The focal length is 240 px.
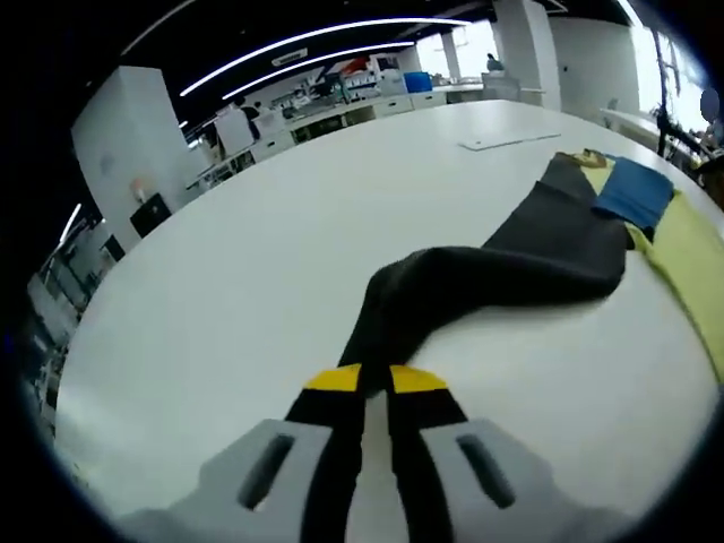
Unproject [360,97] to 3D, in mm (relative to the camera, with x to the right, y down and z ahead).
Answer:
(-282, -3933, 4567)

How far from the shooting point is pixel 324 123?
2665 mm

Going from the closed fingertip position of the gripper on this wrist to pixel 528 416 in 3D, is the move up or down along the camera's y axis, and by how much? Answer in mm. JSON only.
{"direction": "down", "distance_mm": 25}

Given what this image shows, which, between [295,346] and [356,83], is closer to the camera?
[295,346]

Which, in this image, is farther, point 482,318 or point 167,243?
point 167,243

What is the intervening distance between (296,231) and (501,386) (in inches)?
9.89

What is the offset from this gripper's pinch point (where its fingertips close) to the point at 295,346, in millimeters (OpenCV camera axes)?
(-50, 5, 27)

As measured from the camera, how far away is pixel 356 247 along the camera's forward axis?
0.707 ft

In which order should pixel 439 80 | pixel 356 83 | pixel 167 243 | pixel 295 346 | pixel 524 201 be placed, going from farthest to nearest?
pixel 356 83
pixel 439 80
pixel 167 243
pixel 524 201
pixel 295 346

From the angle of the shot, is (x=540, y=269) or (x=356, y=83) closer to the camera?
(x=540, y=269)

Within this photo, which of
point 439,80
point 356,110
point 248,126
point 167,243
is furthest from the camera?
point 439,80

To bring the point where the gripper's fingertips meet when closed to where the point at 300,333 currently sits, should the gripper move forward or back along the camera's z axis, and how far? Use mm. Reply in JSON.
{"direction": "forward", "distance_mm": 35}

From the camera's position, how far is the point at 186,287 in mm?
252

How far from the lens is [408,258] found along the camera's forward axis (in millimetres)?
127

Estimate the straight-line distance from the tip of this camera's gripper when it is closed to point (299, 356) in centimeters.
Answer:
5.1

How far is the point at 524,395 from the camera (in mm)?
91

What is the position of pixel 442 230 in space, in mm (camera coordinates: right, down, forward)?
(62, -32, 203)

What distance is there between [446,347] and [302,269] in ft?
0.468

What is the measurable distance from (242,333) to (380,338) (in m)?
0.123

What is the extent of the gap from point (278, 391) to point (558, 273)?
19.2cm

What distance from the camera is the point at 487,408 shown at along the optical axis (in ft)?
0.308

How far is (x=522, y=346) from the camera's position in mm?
111

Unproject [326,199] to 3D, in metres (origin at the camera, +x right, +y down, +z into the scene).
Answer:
(-0.063, -0.091, 0.314)

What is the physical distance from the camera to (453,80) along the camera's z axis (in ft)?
13.194

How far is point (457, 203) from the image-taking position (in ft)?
0.758

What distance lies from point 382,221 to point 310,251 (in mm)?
78

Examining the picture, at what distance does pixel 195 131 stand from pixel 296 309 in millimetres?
6013
